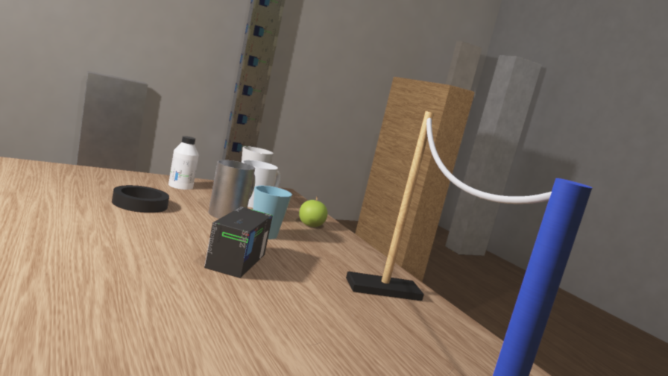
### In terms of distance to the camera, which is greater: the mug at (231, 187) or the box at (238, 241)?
the mug

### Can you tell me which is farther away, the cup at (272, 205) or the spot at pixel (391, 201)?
the spot at pixel (391, 201)

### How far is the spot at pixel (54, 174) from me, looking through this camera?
1.029 m

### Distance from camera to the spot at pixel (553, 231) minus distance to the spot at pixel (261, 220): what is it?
-0.367 m

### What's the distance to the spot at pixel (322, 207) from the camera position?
1.067 m

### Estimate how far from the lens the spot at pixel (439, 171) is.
2.059 m

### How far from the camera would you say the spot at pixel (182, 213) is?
0.970 m

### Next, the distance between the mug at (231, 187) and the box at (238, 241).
0.272 m

